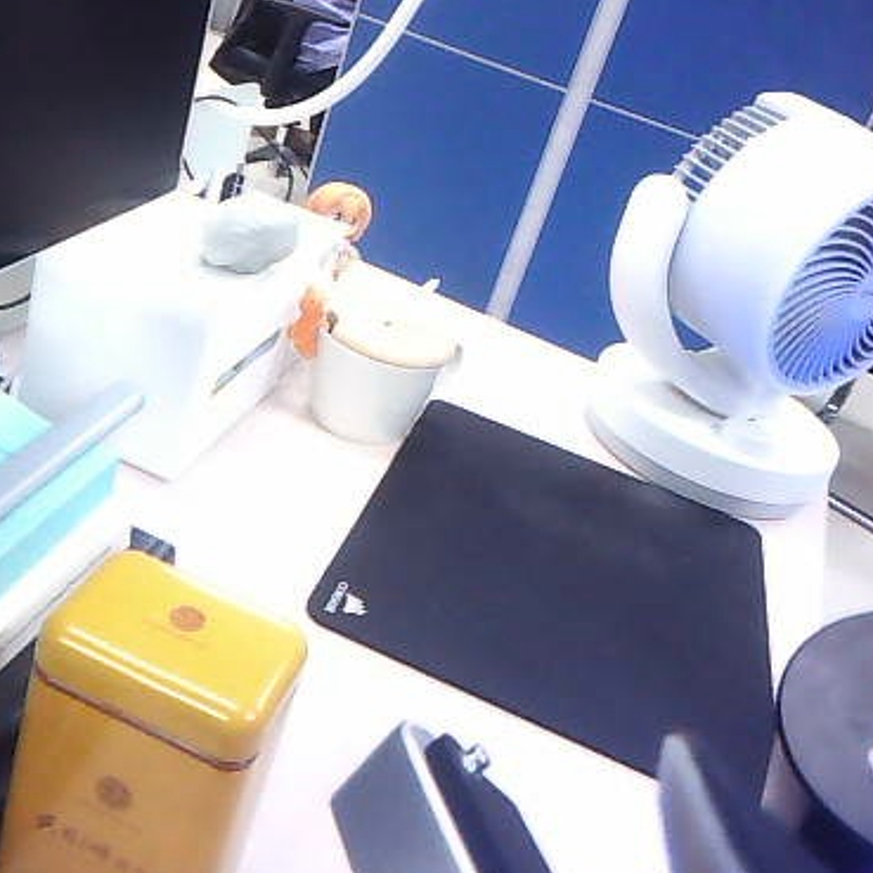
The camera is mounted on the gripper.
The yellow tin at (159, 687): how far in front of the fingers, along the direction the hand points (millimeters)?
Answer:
I'd say 186 mm.
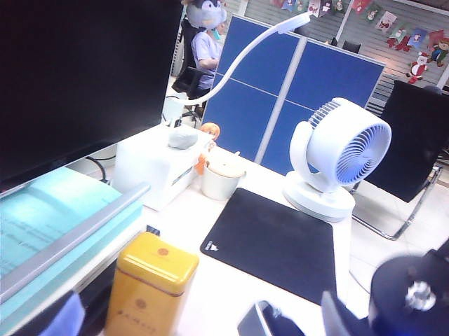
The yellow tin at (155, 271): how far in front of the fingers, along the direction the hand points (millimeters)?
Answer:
I'd say 186 mm.
